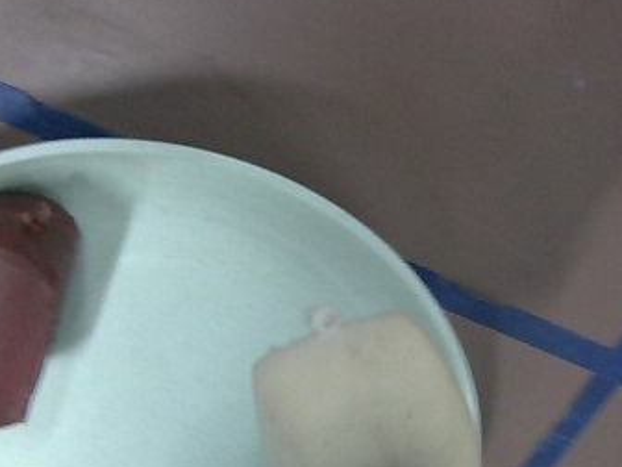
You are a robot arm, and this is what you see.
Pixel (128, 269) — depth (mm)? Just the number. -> 251
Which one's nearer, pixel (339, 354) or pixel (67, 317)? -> pixel (339, 354)
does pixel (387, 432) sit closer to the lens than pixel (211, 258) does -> yes
